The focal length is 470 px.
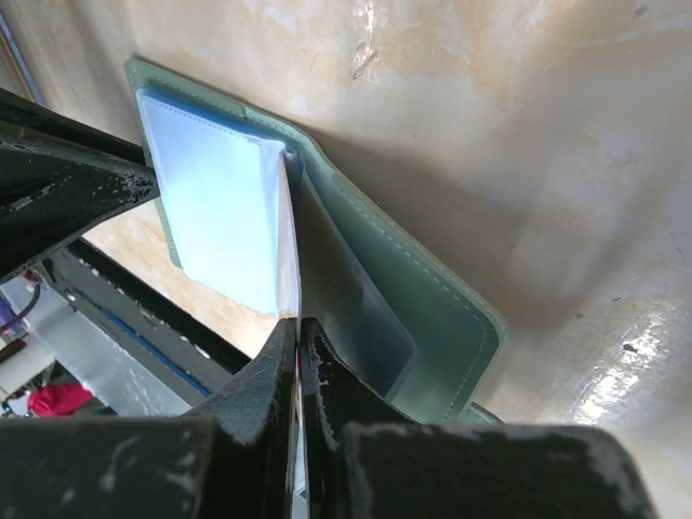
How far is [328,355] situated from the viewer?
109mm

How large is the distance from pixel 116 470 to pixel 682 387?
12.6 centimetres

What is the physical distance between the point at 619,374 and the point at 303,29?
0.117m

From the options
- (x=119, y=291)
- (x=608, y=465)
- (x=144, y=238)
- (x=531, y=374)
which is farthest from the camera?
(x=119, y=291)

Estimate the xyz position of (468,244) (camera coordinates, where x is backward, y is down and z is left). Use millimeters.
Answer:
(-125, -4, -32)

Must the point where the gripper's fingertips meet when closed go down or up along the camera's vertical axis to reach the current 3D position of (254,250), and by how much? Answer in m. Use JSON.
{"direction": "up", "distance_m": 0.025}

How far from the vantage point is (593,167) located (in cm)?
9.5

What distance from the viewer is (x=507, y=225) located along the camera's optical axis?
115 millimetres

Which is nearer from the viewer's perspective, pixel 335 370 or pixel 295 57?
pixel 335 370

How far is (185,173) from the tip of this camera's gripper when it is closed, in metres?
0.072

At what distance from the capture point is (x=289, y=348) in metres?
0.113

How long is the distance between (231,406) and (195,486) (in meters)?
0.050

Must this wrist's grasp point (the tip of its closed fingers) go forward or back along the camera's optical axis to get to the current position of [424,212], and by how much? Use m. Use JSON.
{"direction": "back", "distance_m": 0.021}

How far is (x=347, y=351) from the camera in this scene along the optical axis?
160mm

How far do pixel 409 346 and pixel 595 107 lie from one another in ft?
0.279

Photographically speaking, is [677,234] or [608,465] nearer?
[608,465]

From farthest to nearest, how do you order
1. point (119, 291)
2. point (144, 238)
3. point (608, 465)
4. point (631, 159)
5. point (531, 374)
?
point (119, 291) > point (144, 238) > point (531, 374) > point (631, 159) > point (608, 465)

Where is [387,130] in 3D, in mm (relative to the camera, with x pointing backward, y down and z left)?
(-118, -32, -10)

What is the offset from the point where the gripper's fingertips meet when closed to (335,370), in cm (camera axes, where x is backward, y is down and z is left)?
(4.9, 0.2, -1.2)

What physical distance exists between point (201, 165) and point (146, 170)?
0.037 m

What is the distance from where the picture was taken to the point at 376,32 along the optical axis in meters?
0.104

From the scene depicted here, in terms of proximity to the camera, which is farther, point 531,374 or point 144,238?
point 144,238

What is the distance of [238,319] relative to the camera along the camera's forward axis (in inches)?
9.73

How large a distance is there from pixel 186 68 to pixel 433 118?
8.8 cm

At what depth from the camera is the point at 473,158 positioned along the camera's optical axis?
0.109 meters

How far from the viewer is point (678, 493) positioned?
0.135 meters

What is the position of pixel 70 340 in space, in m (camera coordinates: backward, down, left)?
(-0.619, 0.112, 0.382)
